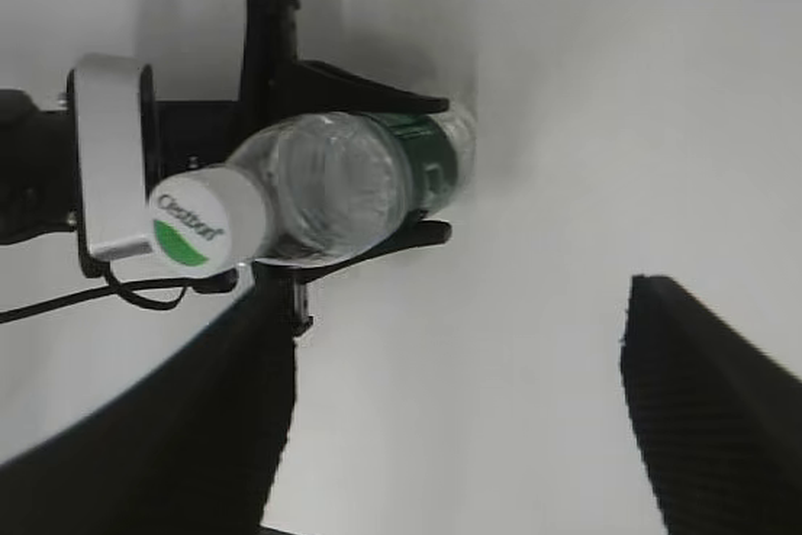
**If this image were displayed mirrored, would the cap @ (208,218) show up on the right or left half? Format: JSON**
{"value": "right"}

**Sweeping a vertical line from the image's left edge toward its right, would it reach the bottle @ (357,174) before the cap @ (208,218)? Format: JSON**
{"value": "no"}

